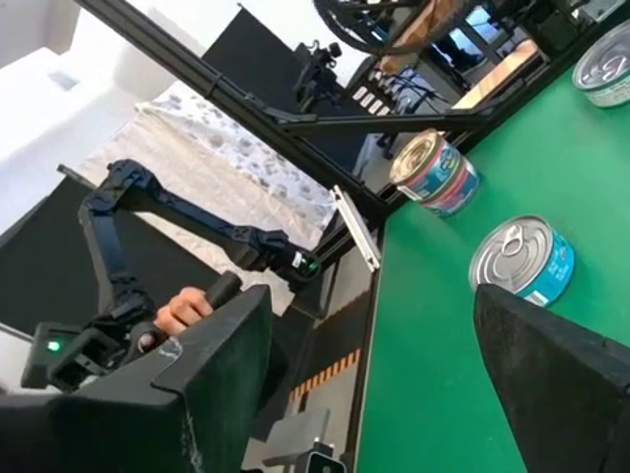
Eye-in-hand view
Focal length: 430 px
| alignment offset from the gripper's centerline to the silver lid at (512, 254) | right by 135 millimetres, down by 89 millimetres |
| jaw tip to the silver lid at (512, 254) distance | 289 millimetres |
